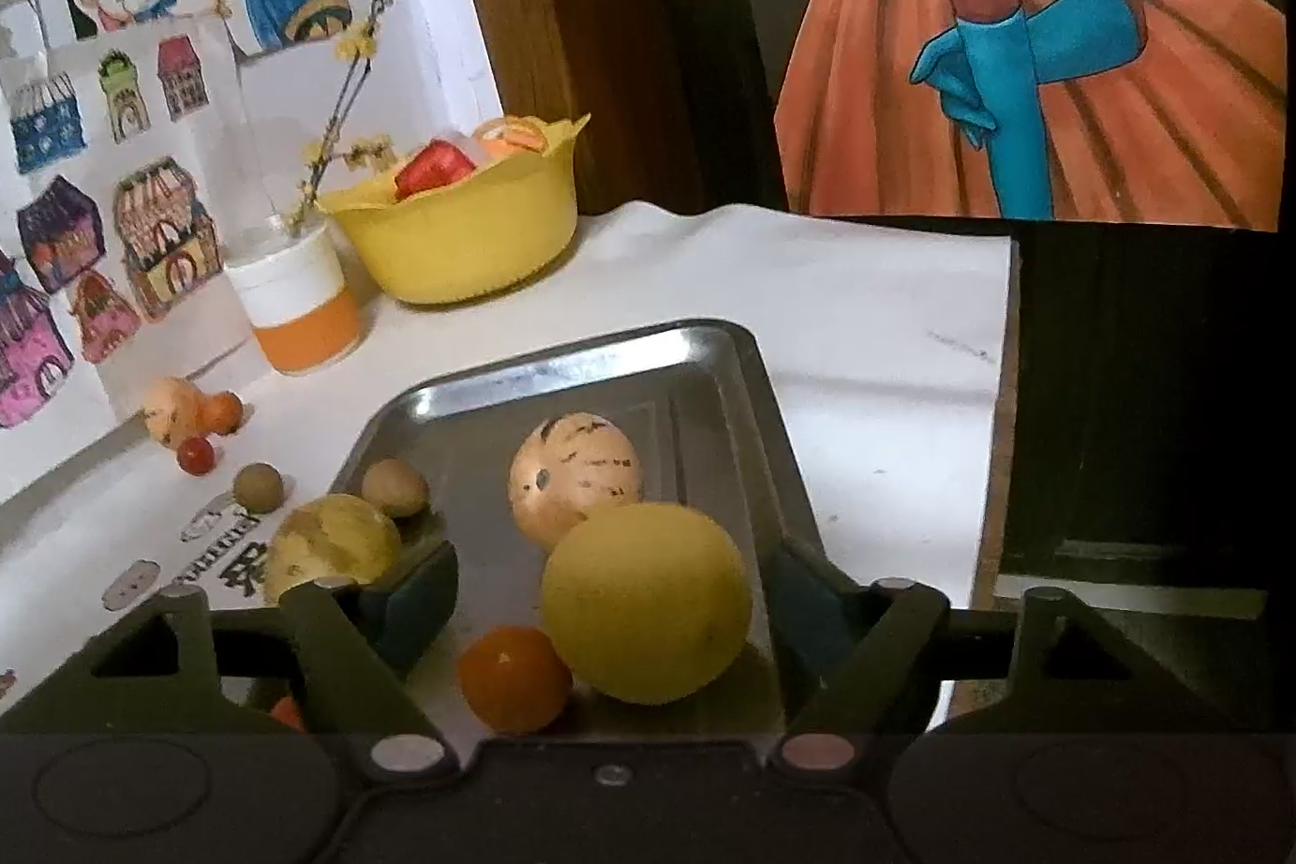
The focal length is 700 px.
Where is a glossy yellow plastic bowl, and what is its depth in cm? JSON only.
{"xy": [473, 237], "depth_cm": 46.7}
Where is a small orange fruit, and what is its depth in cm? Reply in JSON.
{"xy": [514, 681], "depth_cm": 18.4}
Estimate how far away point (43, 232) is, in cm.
33.0
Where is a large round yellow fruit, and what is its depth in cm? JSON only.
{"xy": [645, 602], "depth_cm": 16.7}
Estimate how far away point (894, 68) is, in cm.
63.6
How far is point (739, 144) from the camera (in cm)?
76.8
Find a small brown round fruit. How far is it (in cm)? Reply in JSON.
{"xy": [395, 487], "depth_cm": 29.3}
